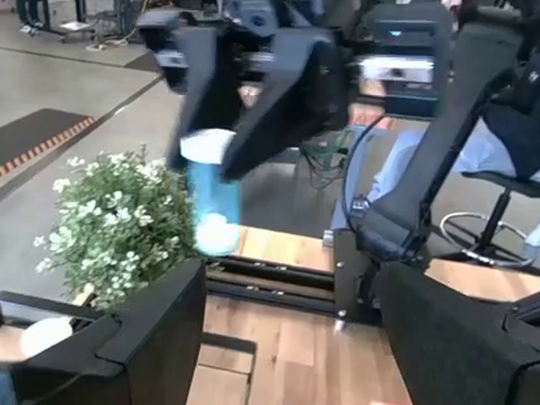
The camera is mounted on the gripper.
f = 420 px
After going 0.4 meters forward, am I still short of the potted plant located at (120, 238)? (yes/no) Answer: No
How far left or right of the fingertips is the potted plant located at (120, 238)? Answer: Left by 14.9 centimeters
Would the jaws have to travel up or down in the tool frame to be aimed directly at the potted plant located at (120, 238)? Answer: Down
